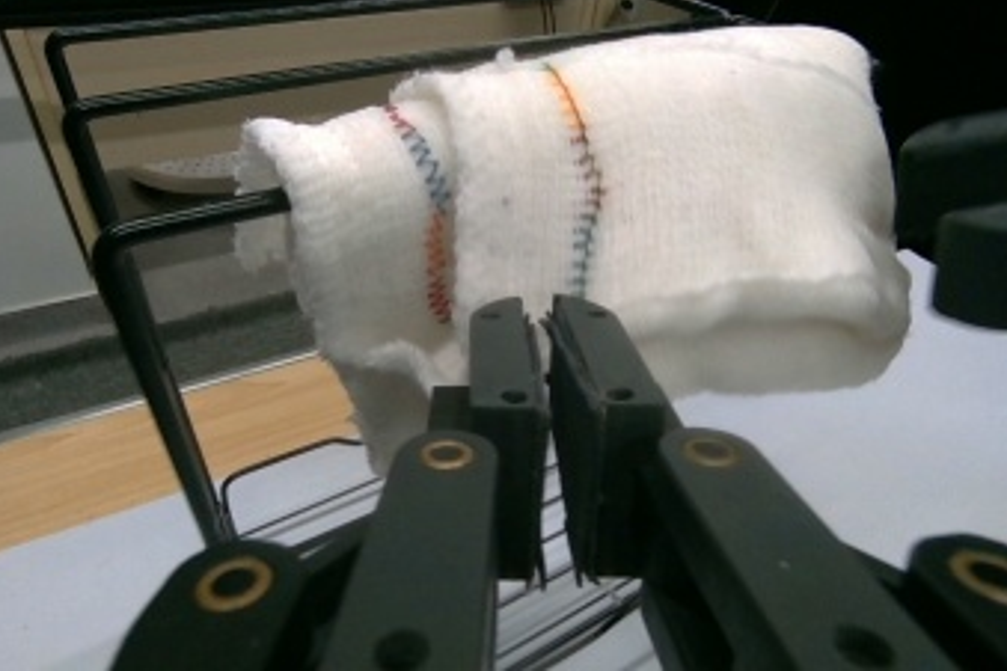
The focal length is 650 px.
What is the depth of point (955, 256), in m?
0.116
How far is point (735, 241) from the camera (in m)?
0.137
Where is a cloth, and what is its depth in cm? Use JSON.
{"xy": [672, 182], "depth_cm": 13.5}
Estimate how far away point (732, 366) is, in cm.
14.4
